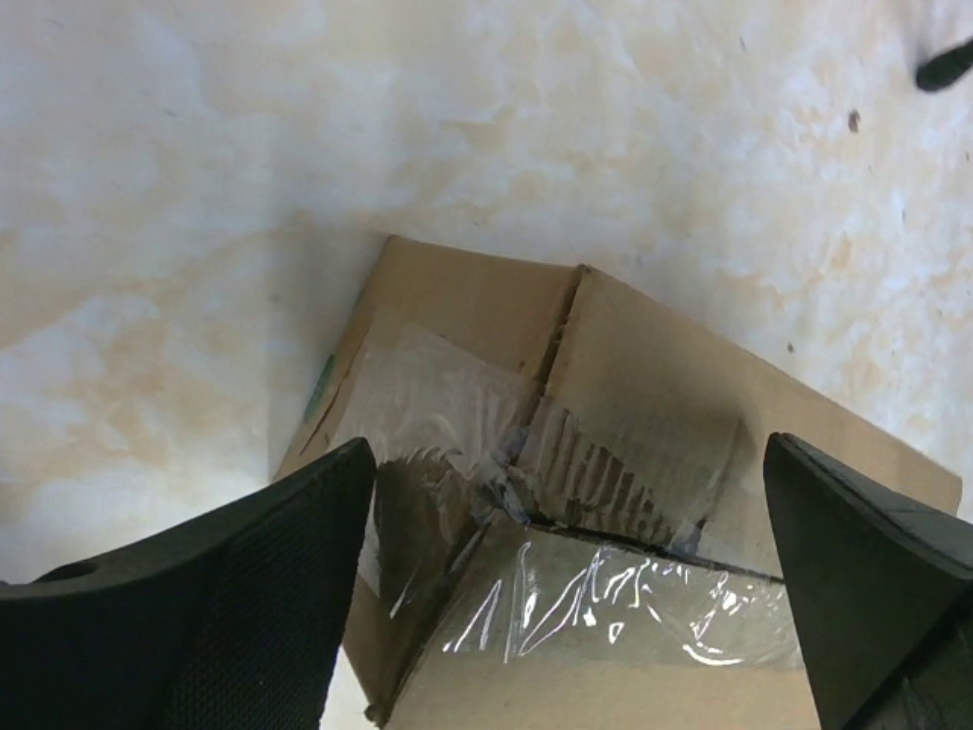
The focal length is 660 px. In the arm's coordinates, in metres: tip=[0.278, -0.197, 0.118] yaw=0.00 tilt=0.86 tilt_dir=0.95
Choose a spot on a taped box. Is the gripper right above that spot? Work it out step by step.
Taped box: at (569, 599)
Where the gripper would land: (573, 450)
Error right in the picture ≈ -0.017 m
Error up in the picture ≈ -0.020 m
Picture right, in the arm's axes = (cos(yaw), sin(yaw)) = (cos(0.00), sin(0.00)) = (1.000, 0.000)
Picture up, in the arm's axes = (-sin(yaw), cos(yaw)) = (0.000, 1.000)
Move = error right × picture right + error up × picture up = -0.017 × (1.000, 0.000) + (-0.020) × (0.000, 1.000) = (-0.017, -0.020) m
New position = tip + move = (0.278, -0.197) + (-0.017, -0.020) = (0.261, -0.217) m
Length of the move = √((-0.017)² + (-0.020)²) = 0.026 m
Lined up (within 0.02 m)? 0.026 ≥ 0.02, so no
